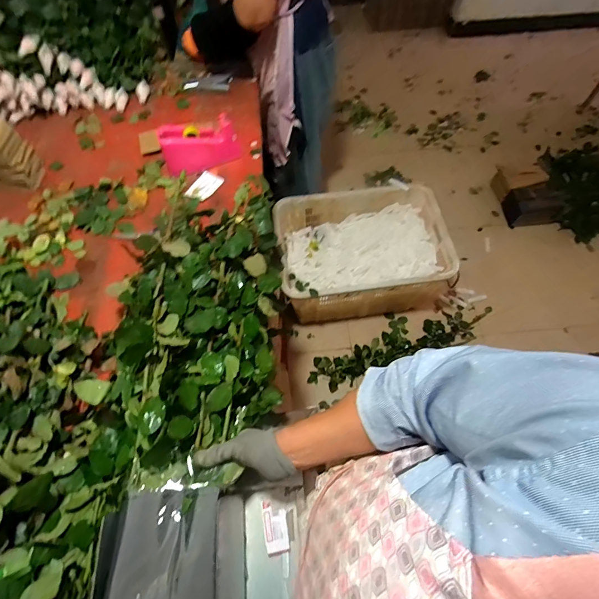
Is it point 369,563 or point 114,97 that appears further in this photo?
point 114,97

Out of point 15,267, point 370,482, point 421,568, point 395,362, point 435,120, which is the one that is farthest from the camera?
point 435,120

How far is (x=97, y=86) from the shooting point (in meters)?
1.122

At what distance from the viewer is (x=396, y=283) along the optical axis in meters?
1.379

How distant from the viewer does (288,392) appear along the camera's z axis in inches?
51.52

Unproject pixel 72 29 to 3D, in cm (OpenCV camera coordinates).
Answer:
(-70.3, -84.1, 114.0)

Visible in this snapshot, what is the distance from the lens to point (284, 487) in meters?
0.616

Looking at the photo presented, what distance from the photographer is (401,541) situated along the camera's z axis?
239mm

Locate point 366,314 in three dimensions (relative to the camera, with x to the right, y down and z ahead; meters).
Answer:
(0.313, 0.069, 1.621)

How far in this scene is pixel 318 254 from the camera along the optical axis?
62.57 inches

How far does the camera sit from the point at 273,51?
42.18 inches

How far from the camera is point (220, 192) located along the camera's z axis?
980 millimetres

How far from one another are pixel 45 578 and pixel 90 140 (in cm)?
104.8

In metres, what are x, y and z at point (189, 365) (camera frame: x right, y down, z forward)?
(-0.183, 0.110, 0.601)

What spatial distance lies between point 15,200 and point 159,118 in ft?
1.508

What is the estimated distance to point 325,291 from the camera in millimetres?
1494

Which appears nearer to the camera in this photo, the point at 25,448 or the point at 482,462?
the point at 482,462

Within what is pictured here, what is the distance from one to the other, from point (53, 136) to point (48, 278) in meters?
0.547

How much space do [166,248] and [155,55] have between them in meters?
0.917

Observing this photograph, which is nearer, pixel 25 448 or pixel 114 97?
pixel 25 448

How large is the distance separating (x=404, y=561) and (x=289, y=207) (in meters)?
1.447

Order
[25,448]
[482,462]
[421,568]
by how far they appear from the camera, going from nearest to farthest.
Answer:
[421,568] → [482,462] → [25,448]

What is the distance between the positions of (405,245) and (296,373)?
74.1cm
